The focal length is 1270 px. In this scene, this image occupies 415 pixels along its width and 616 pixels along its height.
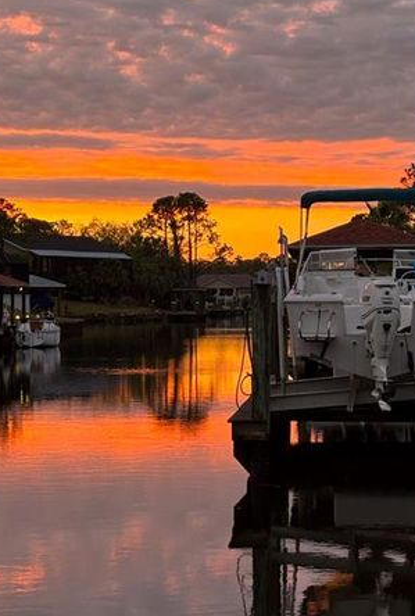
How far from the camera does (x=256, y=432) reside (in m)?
18.6

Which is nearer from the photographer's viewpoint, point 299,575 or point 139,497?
point 299,575

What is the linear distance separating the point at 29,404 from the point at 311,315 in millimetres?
16796

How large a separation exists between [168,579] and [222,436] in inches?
521

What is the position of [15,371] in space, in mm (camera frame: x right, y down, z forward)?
(-7570, 2496, 50157)

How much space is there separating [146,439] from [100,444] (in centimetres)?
136

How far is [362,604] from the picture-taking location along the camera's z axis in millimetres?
12838

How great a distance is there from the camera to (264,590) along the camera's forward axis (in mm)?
13492

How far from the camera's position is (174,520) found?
1712 centimetres

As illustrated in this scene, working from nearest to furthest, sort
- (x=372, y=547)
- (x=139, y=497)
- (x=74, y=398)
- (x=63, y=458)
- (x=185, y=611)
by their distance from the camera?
1. (x=185, y=611)
2. (x=372, y=547)
3. (x=139, y=497)
4. (x=63, y=458)
5. (x=74, y=398)

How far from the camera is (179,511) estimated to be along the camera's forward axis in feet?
58.6

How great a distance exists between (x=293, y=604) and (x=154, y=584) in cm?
157

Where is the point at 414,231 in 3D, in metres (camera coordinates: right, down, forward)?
(12.74, -4.75, 78.42)

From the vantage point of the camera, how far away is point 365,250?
27906 mm

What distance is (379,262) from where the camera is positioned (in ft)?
80.2

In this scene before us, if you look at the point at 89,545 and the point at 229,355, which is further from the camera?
the point at 229,355

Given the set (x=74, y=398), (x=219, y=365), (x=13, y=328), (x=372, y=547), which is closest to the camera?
(x=372, y=547)

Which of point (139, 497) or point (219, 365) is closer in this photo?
point (139, 497)

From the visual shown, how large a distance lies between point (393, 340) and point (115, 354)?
142 ft

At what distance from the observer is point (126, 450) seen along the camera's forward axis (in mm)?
24469

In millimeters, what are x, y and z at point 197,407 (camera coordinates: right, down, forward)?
(-260, 2653, 33983)

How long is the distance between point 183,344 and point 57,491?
181 ft

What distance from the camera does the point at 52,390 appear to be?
131 feet
